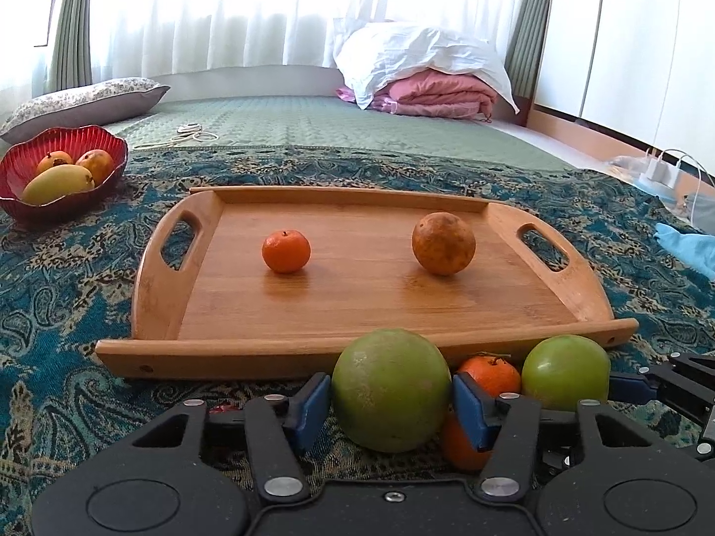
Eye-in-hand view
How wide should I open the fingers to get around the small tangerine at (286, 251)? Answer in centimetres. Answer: Looks like 3.7 cm.
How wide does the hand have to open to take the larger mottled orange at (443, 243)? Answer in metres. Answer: Best guess: 0.052 m.
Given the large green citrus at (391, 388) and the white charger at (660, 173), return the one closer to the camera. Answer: That would be the large green citrus.
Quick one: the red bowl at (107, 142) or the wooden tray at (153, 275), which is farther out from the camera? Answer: It would be the red bowl.
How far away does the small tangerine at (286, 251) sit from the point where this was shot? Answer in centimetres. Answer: I'd estimate 26.1 cm.
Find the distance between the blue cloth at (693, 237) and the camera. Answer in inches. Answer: Depth: 18.7 in.
